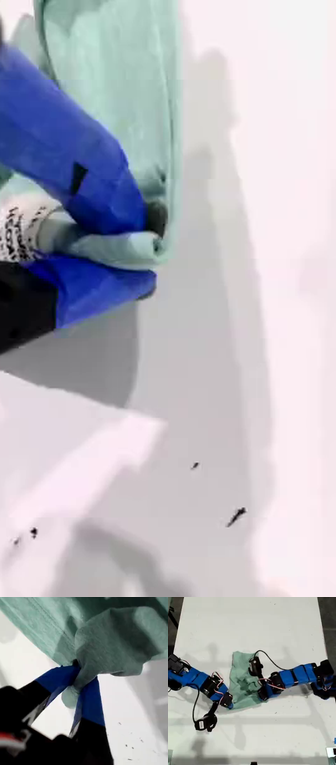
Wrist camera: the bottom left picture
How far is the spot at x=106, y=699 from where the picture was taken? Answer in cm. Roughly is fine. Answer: Close to 22 centimetres.
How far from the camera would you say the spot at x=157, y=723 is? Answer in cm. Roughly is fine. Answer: Its depth is about 21 centimetres.
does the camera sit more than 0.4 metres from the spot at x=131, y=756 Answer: No
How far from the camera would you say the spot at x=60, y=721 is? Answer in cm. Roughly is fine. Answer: Somewhere near 30 centimetres.
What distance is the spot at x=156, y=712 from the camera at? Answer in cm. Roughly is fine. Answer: I'd estimate 20 centimetres.
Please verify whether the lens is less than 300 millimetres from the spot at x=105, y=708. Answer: Yes
